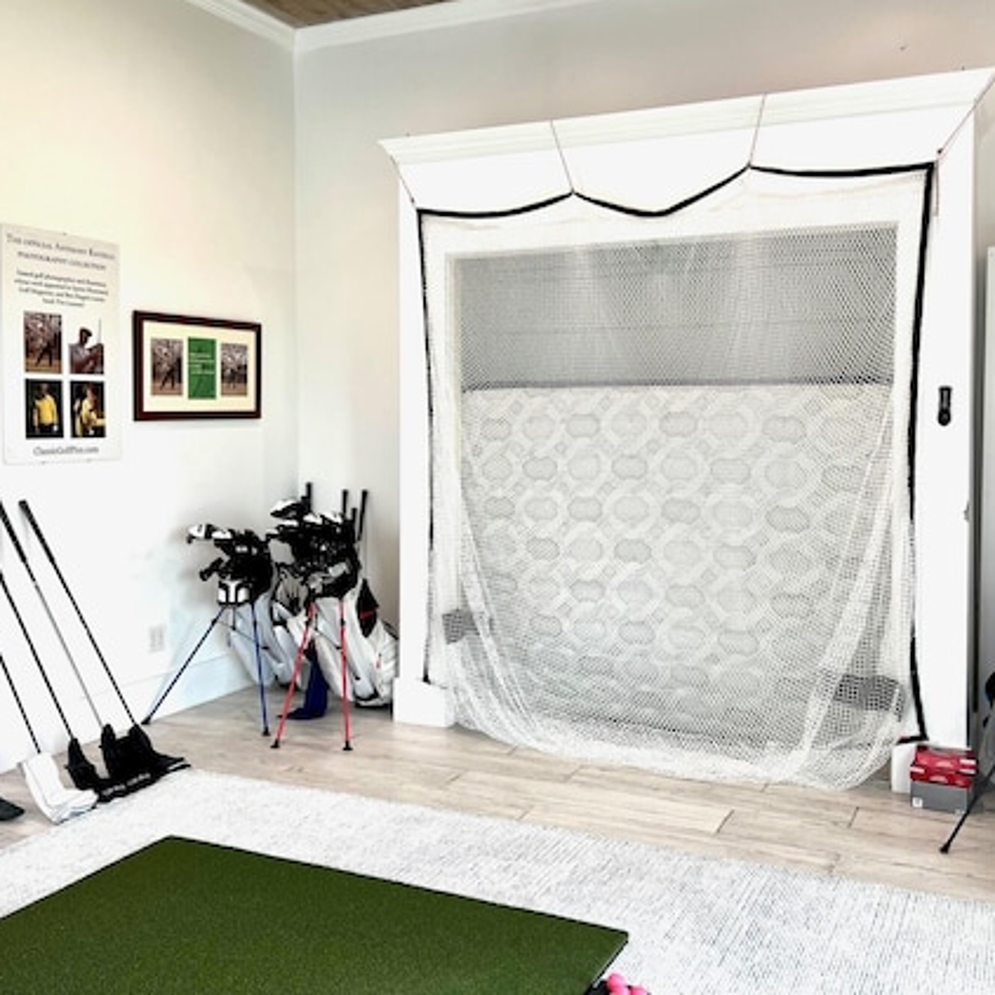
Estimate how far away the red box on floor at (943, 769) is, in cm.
359.4
